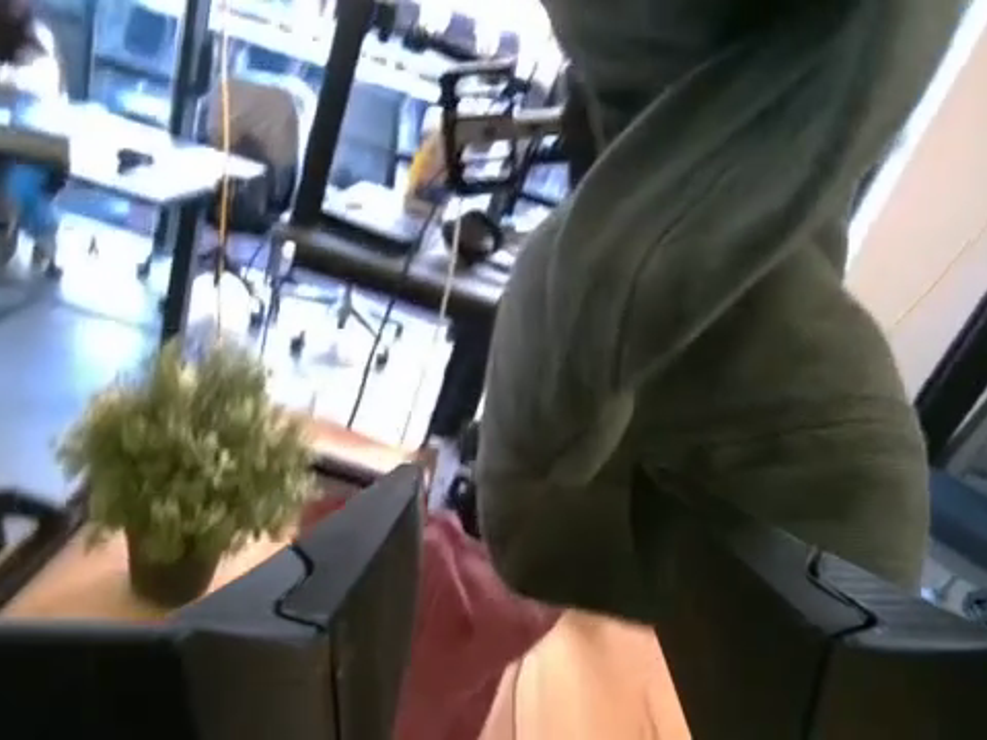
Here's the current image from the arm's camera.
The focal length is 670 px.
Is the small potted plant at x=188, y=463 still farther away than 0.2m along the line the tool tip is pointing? Yes.
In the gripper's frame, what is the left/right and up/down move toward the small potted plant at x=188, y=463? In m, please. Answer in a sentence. It's 0.190m to the left and 0.154m down in the gripper's frame.
